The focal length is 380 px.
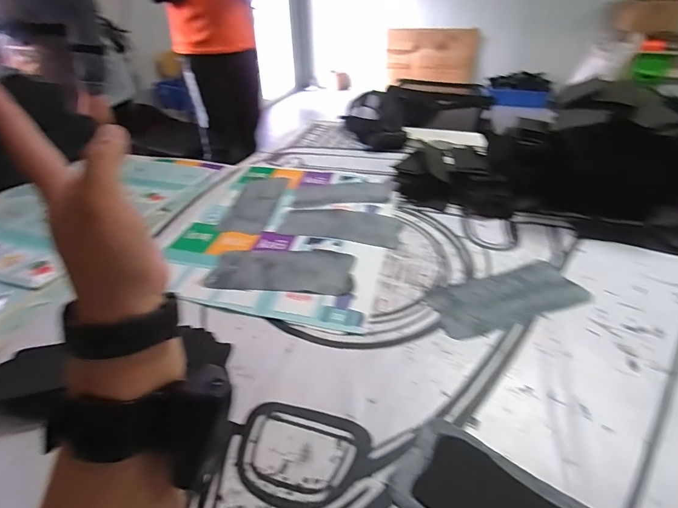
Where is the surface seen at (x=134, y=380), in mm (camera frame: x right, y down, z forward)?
(-125, 76, 240)

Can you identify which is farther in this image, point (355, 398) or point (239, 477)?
point (355, 398)

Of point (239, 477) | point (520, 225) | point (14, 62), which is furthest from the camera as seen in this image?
point (14, 62)

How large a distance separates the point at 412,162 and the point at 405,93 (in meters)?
0.954

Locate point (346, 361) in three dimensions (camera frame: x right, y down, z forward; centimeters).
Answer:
(0.9, 13.0, 47.9)

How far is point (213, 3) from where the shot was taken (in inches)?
56.13

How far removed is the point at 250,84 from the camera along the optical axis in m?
1.806

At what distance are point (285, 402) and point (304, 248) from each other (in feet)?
0.902

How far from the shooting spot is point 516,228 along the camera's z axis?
70.8 cm

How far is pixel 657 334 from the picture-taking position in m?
0.505

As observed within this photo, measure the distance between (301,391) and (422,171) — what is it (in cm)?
53.0

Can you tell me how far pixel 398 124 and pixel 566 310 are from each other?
0.755 metres

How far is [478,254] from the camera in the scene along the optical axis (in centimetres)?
64.9

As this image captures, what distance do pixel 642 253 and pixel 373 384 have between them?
20.54 inches

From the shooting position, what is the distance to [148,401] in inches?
9.39

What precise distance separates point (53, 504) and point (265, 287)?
362 mm

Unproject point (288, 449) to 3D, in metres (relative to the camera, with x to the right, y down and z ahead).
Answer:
(-0.050, 0.194, 0.398)

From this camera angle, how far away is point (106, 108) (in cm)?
122.4

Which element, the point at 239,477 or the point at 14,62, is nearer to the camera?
the point at 239,477

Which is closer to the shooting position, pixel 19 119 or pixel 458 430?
pixel 19 119

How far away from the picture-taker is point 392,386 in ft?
1.478

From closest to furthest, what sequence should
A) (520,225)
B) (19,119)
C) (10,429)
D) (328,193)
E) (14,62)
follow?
(19,119) → (10,429) → (520,225) → (328,193) → (14,62)

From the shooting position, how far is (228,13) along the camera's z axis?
148.2cm
